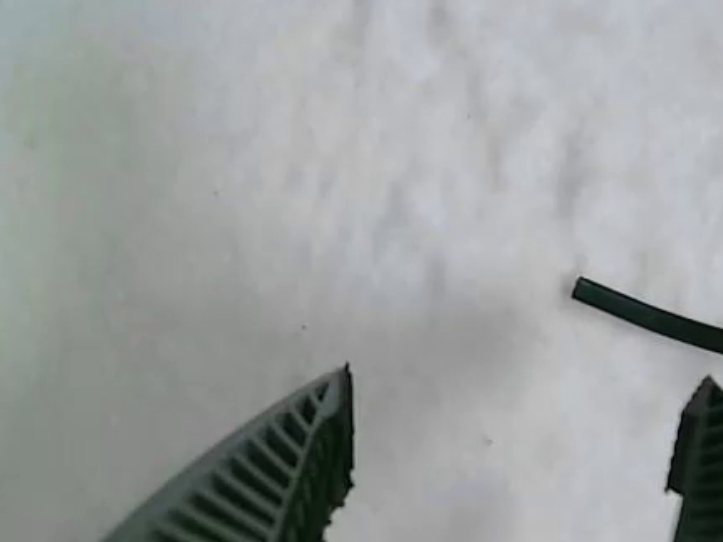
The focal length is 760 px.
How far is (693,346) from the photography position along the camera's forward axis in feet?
0.49

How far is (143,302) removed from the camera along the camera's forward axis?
0.552 feet

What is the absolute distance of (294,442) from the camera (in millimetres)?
106

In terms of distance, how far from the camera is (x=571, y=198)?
15.7 cm

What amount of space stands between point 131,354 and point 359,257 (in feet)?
0.18

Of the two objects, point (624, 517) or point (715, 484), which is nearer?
point (715, 484)

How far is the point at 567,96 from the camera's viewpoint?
160mm

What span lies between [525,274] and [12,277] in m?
0.11

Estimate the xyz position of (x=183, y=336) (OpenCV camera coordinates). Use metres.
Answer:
(-0.038, 0.014, 0.166)

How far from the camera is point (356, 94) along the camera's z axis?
167mm

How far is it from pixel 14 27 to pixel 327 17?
0.249 ft

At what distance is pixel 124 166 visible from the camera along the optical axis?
0.17 metres

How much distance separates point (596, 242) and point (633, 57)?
0.132ft

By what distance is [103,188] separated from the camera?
17.4 cm

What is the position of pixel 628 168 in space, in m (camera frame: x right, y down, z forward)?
(0.055, -0.021, 0.156)

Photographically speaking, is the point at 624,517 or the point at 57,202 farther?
the point at 57,202

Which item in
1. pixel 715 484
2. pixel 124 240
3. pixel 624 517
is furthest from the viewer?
pixel 124 240

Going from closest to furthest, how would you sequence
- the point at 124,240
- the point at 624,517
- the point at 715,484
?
the point at 715,484 < the point at 624,517 < the point at 124,240

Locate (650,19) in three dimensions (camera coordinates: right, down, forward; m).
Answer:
(0.061, -0.053, 0.159)

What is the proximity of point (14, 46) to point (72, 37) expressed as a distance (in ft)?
0.05

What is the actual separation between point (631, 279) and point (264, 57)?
0.09m

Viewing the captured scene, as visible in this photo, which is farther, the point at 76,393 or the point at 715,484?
the point at 76,393

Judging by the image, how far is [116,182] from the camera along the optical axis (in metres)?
0.17
